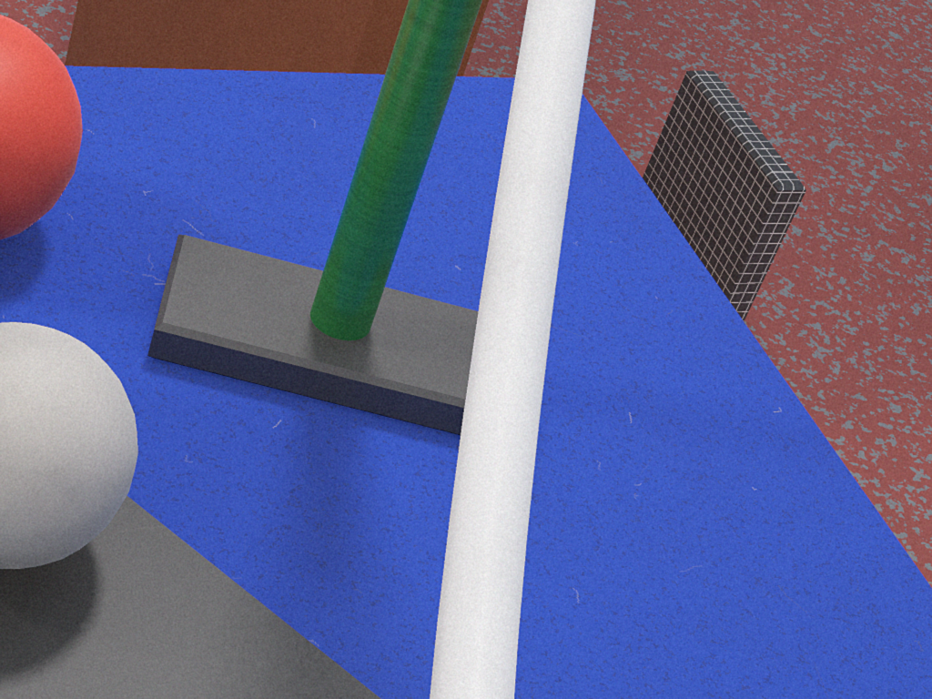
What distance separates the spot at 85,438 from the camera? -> around 56 cm
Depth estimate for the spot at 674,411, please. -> around 73 cm
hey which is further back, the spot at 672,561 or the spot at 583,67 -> the spot at 672,561
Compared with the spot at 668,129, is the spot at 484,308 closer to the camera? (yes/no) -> yes
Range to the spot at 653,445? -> around 72 cm
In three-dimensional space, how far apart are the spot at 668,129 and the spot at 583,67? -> around 180 cm
